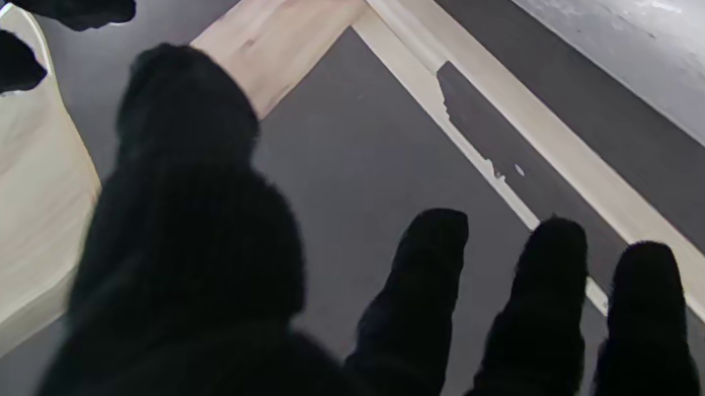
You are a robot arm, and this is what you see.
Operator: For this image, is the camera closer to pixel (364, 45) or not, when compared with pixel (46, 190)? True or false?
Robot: true
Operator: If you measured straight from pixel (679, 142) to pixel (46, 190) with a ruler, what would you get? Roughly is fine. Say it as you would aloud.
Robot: seventy-six centimetres
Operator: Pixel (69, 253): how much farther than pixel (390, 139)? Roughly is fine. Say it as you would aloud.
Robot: ten centimetres
